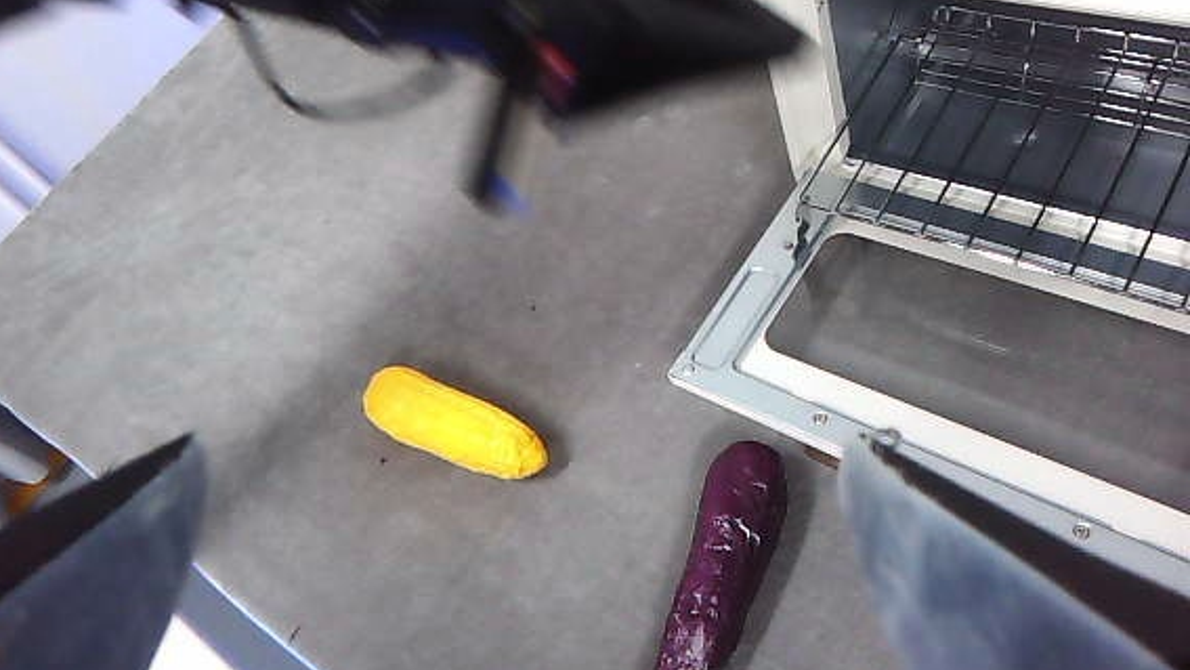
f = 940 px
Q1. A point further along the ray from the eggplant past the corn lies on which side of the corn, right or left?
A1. Left.

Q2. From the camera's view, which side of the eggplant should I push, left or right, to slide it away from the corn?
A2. Left.

